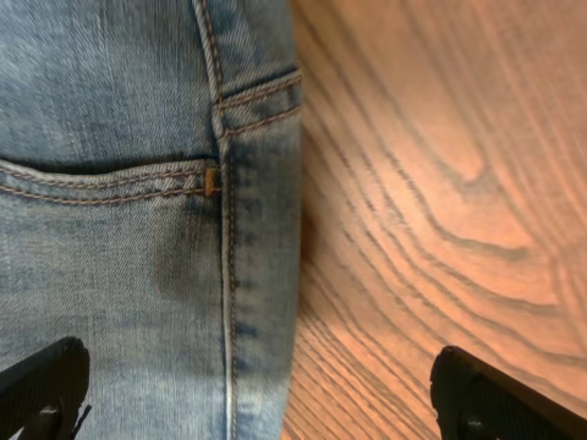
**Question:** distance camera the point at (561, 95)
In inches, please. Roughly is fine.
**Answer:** Looks like 6 inches.

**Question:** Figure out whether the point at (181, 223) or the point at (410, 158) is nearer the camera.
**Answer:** The point at (181, 223) sits closer.

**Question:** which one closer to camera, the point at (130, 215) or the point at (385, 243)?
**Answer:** The point at (130, 215) is in front.

